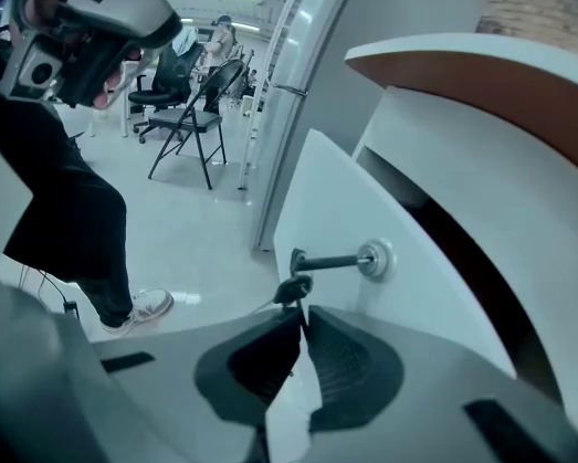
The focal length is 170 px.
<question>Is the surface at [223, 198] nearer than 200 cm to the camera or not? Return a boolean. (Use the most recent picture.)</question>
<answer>true</answer>
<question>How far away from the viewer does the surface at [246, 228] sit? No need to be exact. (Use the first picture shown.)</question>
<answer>85 cm</answer>
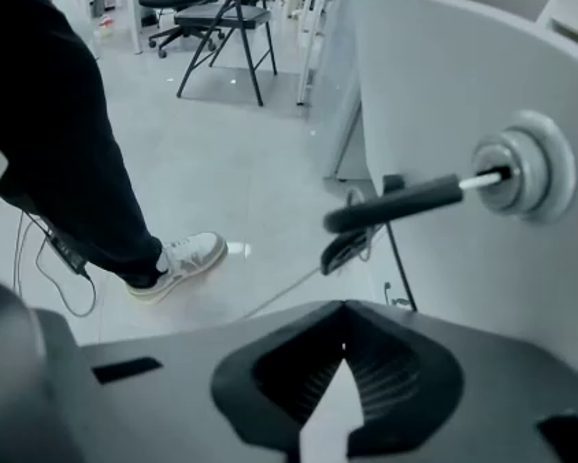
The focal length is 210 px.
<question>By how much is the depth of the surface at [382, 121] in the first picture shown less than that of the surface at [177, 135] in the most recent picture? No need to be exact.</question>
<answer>68 cm</answer>
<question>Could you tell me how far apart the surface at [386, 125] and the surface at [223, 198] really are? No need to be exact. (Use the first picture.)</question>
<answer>103 cm</answer>
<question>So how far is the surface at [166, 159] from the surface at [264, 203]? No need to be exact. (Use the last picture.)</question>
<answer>45 cm</answer>
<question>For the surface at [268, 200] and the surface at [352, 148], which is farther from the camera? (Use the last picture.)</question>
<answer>the surface at [268, 200]</answer>
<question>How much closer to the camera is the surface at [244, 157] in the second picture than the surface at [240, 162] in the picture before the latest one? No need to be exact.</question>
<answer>60 cm</answer>
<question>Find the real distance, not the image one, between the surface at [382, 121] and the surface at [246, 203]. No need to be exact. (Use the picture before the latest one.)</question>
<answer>97 cm</answer>
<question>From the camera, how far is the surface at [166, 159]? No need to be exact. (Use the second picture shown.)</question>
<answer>77 cm</answer>
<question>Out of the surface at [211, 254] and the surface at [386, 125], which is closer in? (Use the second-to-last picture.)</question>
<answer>the surface at [386, 125]</answer>
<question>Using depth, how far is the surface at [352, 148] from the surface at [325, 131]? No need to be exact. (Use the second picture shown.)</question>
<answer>12 cm</answer>
